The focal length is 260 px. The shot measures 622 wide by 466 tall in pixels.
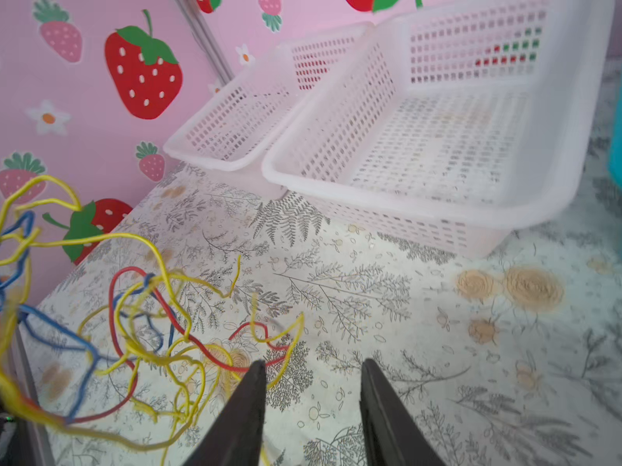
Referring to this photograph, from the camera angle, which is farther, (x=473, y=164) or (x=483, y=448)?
(x=473, y=164)

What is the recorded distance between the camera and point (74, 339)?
0.42 meters

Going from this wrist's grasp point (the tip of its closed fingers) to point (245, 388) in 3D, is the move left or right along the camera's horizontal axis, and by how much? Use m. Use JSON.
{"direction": "left", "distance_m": 0.019}

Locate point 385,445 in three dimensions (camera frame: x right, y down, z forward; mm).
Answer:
(18, 49, 65)

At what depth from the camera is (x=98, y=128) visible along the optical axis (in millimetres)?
585

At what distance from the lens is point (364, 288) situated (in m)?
0.28

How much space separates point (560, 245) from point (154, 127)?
2.651 ft

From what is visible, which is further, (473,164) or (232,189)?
(232,189)

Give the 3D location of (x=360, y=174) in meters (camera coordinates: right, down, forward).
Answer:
(0.071, -0.079, 0.374)

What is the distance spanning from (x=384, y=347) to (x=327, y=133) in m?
0.25

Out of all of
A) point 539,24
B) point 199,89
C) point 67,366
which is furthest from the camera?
point 199,89

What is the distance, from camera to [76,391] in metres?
0.35

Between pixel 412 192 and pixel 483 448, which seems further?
pixel 412 192

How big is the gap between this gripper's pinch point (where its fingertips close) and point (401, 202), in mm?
132

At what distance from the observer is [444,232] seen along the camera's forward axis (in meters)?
0.21

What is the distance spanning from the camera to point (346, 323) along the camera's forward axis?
262mm

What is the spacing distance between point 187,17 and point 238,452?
88.1cm

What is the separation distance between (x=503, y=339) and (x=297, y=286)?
0.20 metres

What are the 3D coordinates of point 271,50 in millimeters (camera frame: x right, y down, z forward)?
(-86, -374, 562)

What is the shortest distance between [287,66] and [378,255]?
48.8cm

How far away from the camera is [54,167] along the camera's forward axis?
1.787 feet

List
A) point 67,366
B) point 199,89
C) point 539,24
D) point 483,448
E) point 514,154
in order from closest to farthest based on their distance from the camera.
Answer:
point 483,448 < point 514,154 < point 539,24 < point 67,366 < point 199,89

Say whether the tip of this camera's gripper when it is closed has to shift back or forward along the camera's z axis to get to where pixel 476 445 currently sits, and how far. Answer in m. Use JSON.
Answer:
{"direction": "forward", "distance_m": 0.084}

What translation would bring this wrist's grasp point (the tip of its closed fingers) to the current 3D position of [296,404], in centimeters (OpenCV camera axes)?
(-1.3, 9.6, 14.3)

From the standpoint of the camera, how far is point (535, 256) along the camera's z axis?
230 mm

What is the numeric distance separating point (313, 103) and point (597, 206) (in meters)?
0.30

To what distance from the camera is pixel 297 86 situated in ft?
1.97
